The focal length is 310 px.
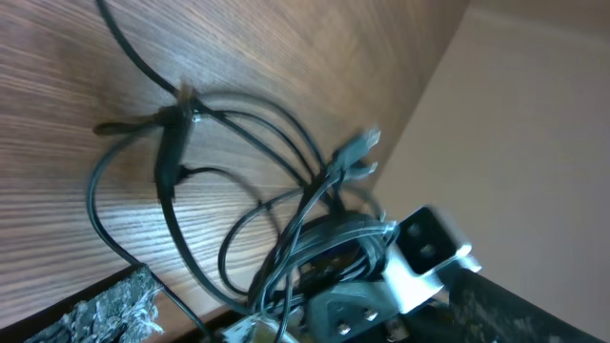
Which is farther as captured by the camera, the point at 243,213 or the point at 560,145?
the point at 560,145

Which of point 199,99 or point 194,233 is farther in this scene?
point 194,233

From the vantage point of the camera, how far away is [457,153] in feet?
2.50

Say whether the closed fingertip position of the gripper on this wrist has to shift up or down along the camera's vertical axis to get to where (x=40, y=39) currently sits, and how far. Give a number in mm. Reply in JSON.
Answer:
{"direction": "up", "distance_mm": 100}

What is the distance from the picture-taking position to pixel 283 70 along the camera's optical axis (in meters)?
0.31

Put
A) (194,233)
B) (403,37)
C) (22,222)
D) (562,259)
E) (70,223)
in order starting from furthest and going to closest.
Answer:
(562,259) > (403,37) > (194,233) > (70,223) > (22,222)

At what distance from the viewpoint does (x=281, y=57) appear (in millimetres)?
302

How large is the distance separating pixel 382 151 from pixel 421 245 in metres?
0.54

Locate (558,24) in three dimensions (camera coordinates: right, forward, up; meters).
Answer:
(0.562, 0.681, 0.330)

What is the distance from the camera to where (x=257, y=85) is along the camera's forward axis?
0.29m

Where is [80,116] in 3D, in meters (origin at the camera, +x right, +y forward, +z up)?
(-0.134, 0.183, 0.033)

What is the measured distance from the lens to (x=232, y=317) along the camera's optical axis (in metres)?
0.48

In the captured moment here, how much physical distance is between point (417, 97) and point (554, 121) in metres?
0.30

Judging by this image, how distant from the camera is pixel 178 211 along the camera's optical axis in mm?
289

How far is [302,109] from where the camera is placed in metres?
0.38

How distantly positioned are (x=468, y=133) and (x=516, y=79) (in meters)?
0.16

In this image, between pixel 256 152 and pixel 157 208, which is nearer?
pixel 157 208

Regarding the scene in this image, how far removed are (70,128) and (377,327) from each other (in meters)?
0.24

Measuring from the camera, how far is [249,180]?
1.176 ft

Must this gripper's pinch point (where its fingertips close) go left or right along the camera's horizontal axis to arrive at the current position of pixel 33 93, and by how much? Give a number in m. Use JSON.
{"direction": "left", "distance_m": 0.141}

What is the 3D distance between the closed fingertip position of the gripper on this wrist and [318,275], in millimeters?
80

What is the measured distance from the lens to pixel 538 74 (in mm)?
694

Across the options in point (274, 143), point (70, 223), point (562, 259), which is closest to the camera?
point (70, 223)

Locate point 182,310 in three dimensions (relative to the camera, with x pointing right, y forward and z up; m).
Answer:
(-0.150, 0.376, -0.169)

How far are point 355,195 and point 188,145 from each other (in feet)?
1.78

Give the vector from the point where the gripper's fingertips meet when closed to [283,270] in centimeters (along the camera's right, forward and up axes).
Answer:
(-1.1, 7.0, -1.8)

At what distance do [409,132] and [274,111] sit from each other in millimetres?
573
